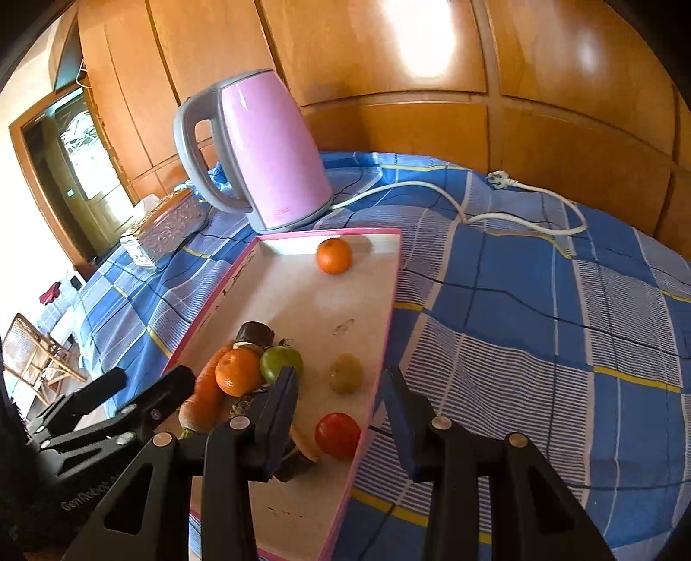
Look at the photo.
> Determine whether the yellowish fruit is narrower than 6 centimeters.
Yes
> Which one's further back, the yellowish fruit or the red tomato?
The yellowish fruit
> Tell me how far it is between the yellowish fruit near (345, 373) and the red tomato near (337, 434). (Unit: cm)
4.4 centimeters
